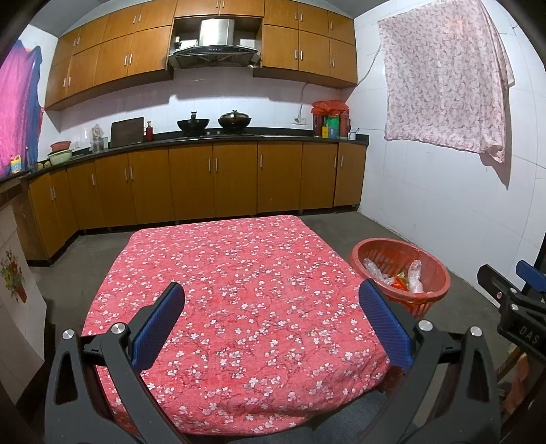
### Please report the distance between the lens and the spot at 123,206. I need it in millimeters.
Depth: 1515 mm.

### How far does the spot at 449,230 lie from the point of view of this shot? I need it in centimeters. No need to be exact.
Looks like 113 cm.

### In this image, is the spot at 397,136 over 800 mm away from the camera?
Yep

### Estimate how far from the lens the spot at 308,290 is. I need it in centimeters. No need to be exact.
Depth: 36 cm.

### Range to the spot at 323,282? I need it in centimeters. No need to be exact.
The spot at 323,282 sits about 38 cm away.

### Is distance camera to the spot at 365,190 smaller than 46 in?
Nope

